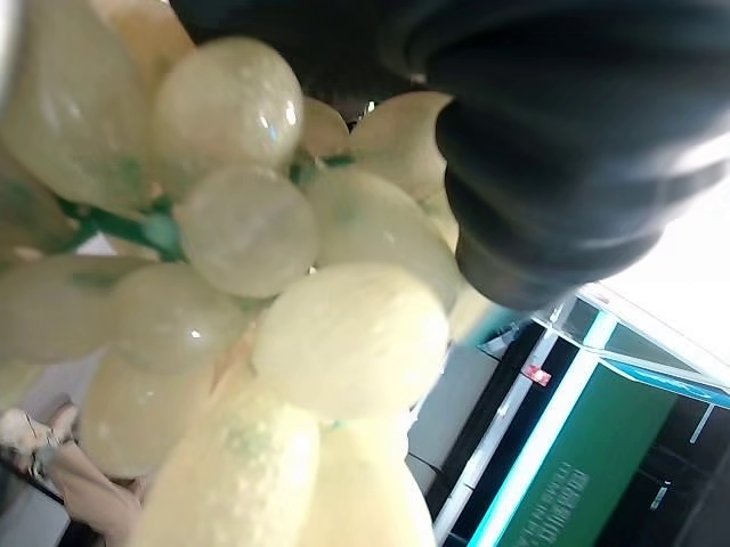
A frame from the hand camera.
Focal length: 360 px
Checking: how far is the spot at pixel [630, 248] from my camera right now, in cm? Roughly is fine. Digits only. 6
what depth is the spot at pixel [361, 385] at
Give it in cm. Roughly is fine. Digits only. 8
Find the distance between the spot at pixel [59, 180] and the camera. Give it in cm. Roughly is fine. Digits only. 7
I'd like the distance from the camera to the spot at pixel [244, 401]. Give it in cm. Roughly is fine. Digits only. 8
Looking at this photo, what's the depth of the spot at pixel [557, 263], in cm? Roughly is fine. Digits only. 6
Can you estimate how far the spot at pixel [630, 248] is from the spot at pixel [359, 462], in cm? Roughly is fine. Digits only. 7
Estimate the camera's range to the spot at pixel [359, 462]. Give it in cm. Roughly is fine. Digits only. 8
